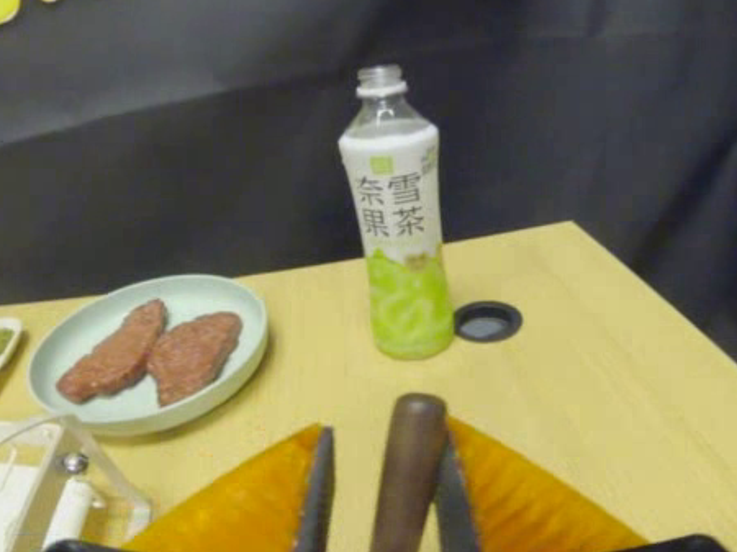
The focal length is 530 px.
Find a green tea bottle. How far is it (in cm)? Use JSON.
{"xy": [395, 225], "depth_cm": 32.0}
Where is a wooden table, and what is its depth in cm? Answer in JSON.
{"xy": [682, 454], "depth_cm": 23.3}
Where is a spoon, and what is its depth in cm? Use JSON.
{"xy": [403, 503], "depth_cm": 11.1}
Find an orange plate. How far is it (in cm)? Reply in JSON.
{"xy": [542, 520], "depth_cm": 8.5}
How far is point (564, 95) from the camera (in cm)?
62.8
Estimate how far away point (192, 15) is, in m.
0.528
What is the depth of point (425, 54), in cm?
58.9
